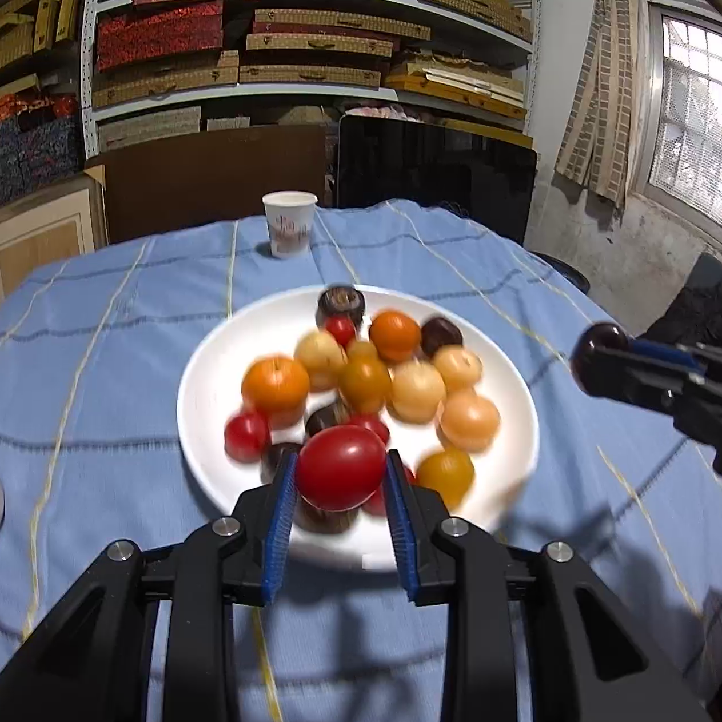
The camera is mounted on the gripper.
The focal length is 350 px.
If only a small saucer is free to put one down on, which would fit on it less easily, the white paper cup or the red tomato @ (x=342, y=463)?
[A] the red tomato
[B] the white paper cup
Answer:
B
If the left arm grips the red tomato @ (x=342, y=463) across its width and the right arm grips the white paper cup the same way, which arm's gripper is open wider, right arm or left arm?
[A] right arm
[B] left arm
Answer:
A
